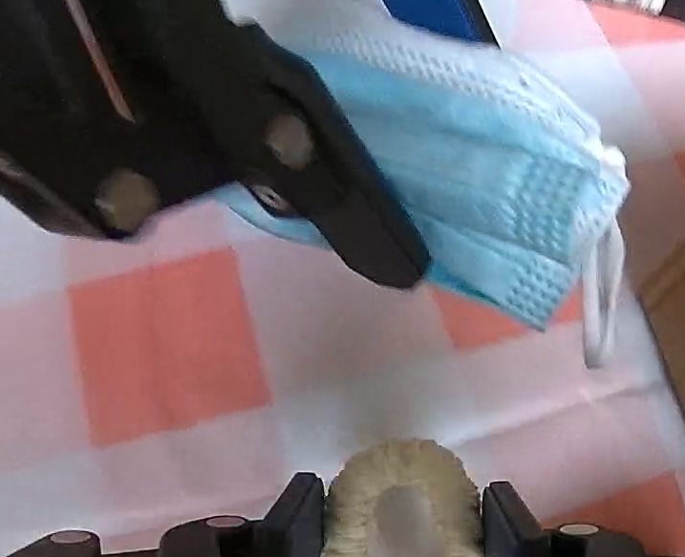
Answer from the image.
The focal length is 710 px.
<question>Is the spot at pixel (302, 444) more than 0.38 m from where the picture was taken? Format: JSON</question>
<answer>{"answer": false}</answer>
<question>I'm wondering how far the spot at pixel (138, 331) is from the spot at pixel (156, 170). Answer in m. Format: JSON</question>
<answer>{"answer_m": 0.137}</answer>
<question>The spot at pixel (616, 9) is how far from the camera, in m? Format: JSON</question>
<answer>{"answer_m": 0.287}</answer>
